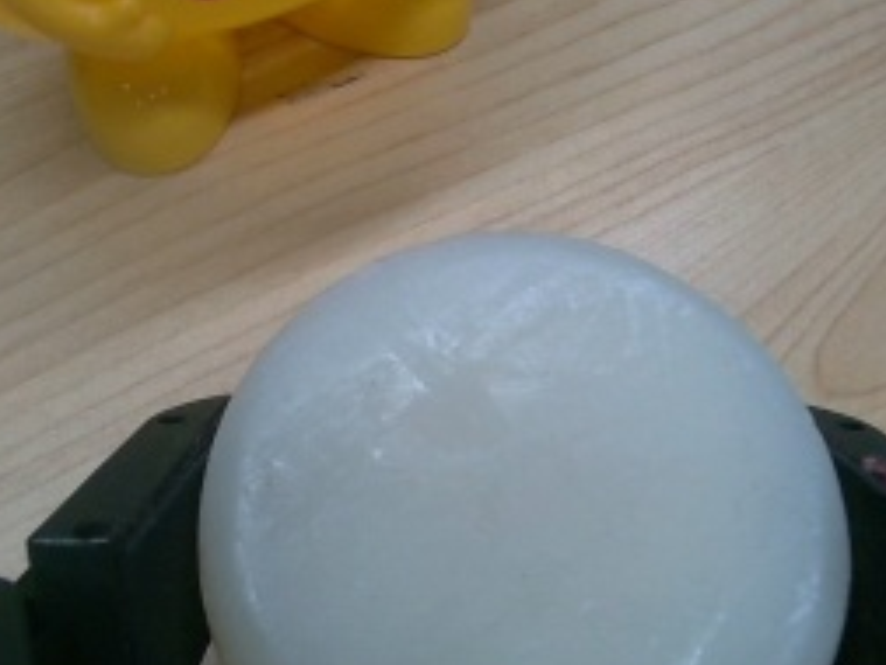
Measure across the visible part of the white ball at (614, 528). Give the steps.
True size ≈ 6.2 cm
Endpoints: (201, 528), (842, 528)
Apparent size = 842 − 201 = 641 px
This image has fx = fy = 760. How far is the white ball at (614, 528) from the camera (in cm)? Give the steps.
Depth = focal length × true size / apparent size = 760 × 6.2 / 641 = 7.4 cm
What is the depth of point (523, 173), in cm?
15.1
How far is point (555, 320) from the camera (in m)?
0.077
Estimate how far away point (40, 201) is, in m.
0.149
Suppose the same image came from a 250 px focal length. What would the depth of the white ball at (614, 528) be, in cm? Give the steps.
Depth = focal length × true size / apparent size = 250 × 6.2 / 641 = 2.4 cm
